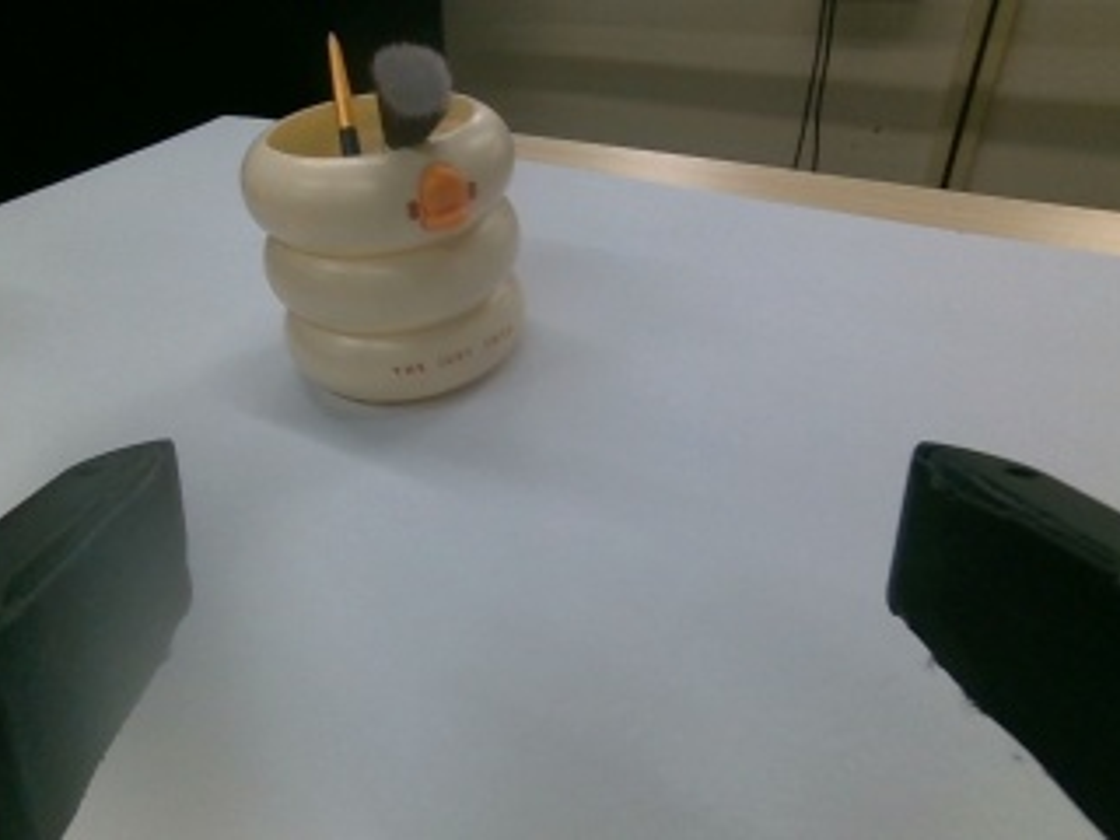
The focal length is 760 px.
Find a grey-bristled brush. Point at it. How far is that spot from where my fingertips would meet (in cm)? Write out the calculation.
Where the fingertips would meet: pixel (532, 462), depth ≈ 11.2 cm
Grey-bristled brush: pixel (407, 68), depth ≈ 23.1 cm
Ahead = object depth − fingertip depth = 23.1 − 11.2 = 11.9 cm
Right of the fingertips ≈ -2.8 cm
Down from the fingertips ≈ -11.3 cm
Straight-line distance = √(ahead² + right² + down²) = √(11.9² + (-2.8)² + (-11.3)²) = 16.6 cm
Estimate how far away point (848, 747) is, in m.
0.178
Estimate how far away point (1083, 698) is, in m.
0.068
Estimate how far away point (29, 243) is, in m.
0.492
